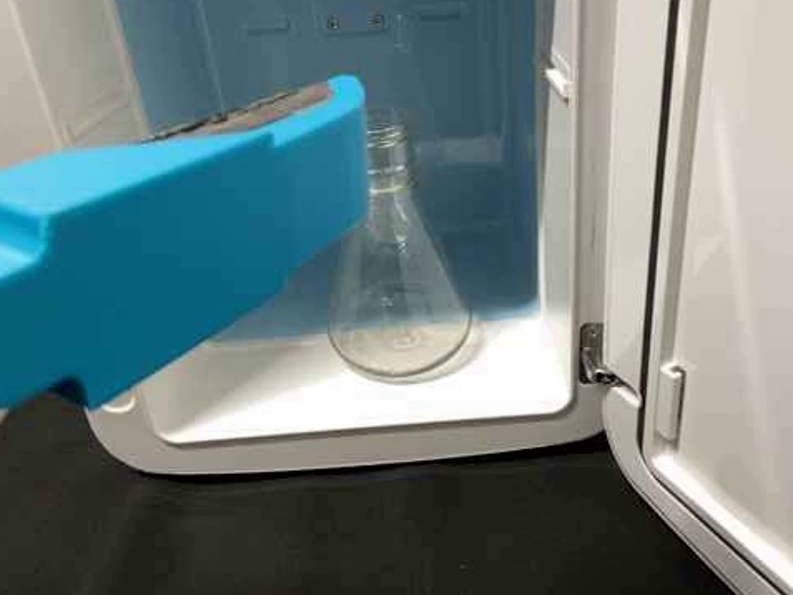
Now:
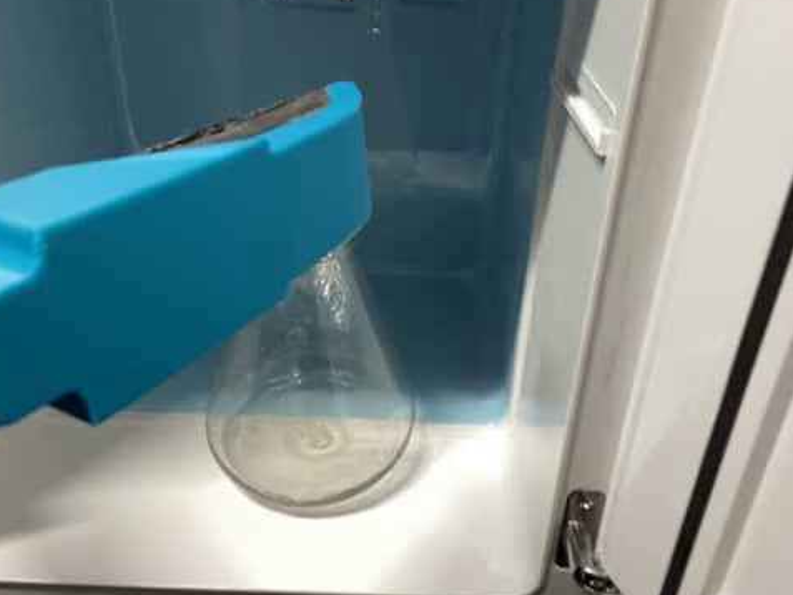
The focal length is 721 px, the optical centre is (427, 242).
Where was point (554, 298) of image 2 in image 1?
[555, 204]
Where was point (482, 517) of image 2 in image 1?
[528, 372]
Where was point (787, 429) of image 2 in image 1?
[683, 228]
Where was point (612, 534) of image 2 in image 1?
[609, 344]
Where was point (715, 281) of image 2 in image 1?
[634, 152]
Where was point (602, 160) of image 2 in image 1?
[567, 100]
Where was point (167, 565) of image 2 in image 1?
[316, 417]
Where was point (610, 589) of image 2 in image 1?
[615, 380]
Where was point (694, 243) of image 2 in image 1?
[621, 133]
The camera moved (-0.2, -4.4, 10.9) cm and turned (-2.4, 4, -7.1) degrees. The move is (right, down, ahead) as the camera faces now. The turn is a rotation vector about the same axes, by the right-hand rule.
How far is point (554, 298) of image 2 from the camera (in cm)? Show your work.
In image 1: (555, 204)
Lens distortion: small
Corrected for the turn = (555, 204) rotated by (2.4, -4, 7.1) degrees = (510, 187)
Shift in y = 187 - 298 = -111 px
Pixels from centre = 187 - 242 = -55 px
Depth = (focal length · move down - pixels from centre · move ahead) / shift = (721 · (-4.4) - (-55) · 10.9) / (-111) = (-3172.4 - (-599.5)) / (-111) = -2572.9 / (-111) = 23.2 cm
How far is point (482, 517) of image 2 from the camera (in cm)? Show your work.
In image 1: (528, 372)
Lens distortion: small
Corrected for the turn = (528, 372) rotated by (2.4, -4, 7.1) degrees = (462, 349)
Shift in y = 349 - 517 = -168 px
Pixels from centre = 349 - 242 = 107 px
Depth = (focal length · move down - pixels from centre · move ahead) / shift = (721 · (-4.4) - 107 · 10.9) / (-168) = (-3172.4 - 1166.3) / (-168) = -4338.7 / (-168) = 25.8 cm
